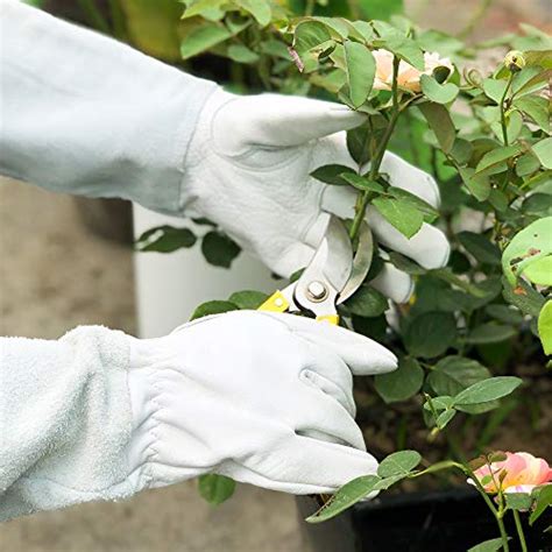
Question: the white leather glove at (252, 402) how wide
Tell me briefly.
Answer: Somewhere near 110 millimeters.

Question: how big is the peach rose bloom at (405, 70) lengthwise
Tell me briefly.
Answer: About 50 millimeters, I think.

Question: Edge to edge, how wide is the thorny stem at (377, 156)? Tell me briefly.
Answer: Probably around 6 millimeters.

